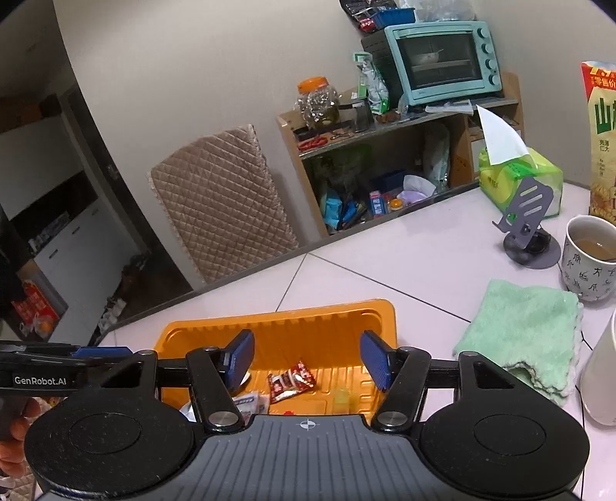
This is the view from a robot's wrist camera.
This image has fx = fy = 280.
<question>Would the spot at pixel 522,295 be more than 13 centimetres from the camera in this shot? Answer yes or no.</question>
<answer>Yes.</answer>
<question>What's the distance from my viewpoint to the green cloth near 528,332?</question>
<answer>20.3 centimetres.</answer>
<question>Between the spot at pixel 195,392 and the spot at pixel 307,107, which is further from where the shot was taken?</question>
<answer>The spot at pixel 307,107.</answer>
